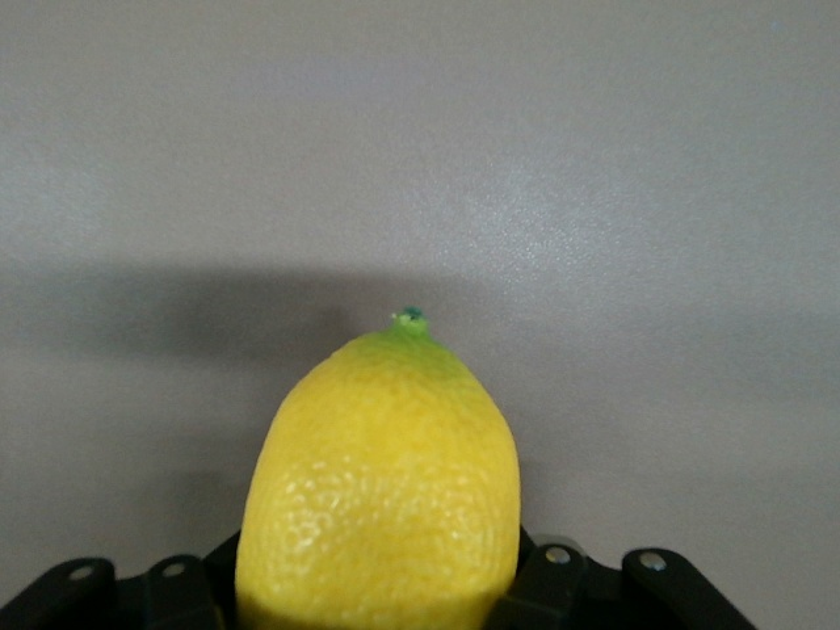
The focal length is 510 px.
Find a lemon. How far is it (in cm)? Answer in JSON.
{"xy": [381, 524], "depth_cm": 8.8}
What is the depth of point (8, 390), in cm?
17.0
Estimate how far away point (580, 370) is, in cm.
17.4
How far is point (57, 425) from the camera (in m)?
0.17
